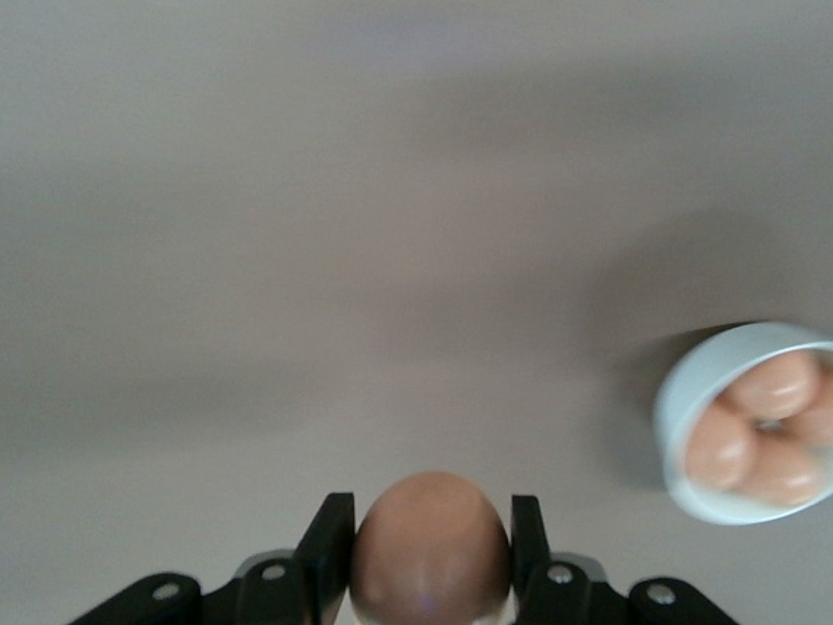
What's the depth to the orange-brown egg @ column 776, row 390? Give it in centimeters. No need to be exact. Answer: 28 centimeters.
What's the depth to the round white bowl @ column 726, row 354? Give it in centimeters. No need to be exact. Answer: 29 centimeters.
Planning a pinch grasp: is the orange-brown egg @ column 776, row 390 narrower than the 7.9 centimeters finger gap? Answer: Yes.
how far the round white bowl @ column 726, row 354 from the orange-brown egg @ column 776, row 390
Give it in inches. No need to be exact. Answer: 1 inch.
